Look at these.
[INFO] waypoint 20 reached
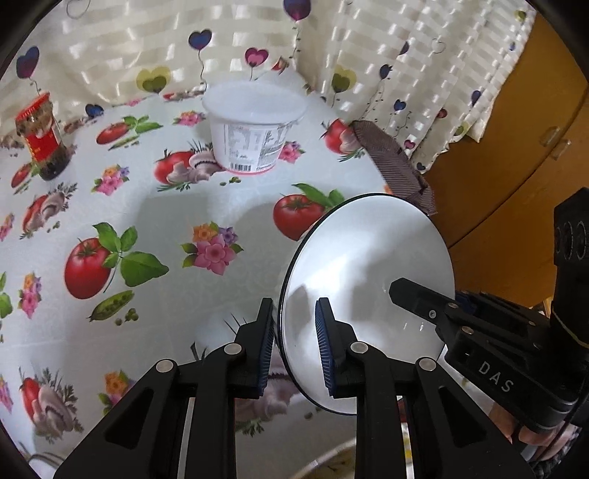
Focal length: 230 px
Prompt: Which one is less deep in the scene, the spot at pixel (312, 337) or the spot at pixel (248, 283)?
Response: spot at pixel (312, 337)

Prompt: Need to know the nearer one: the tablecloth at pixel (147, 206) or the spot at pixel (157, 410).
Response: spot at pixel (157, 410)

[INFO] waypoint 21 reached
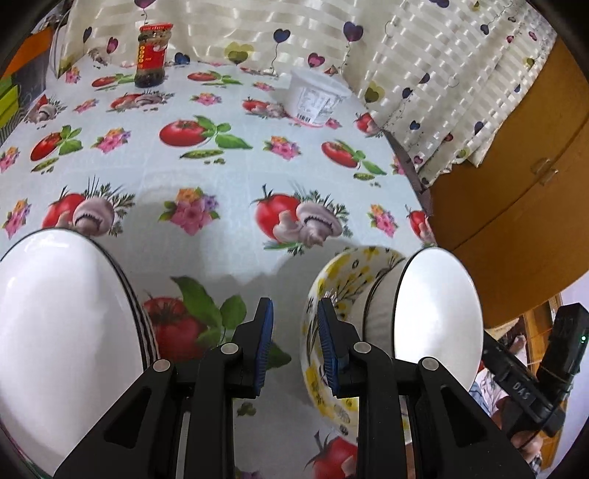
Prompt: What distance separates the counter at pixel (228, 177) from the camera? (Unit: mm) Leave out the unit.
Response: 238

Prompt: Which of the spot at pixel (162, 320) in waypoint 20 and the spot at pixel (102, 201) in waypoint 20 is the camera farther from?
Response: spot at pixel (102, 201) in waypoint 20

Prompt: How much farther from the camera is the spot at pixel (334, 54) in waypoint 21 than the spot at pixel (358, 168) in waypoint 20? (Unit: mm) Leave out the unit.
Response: 149

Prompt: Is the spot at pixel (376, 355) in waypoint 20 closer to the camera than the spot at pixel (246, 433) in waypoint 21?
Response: Yes

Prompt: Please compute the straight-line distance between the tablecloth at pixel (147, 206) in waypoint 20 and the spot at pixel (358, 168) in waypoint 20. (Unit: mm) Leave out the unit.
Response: 275

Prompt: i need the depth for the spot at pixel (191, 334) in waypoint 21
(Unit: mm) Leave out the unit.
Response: 149

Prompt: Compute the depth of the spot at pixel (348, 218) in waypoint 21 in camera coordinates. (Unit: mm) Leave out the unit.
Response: 274

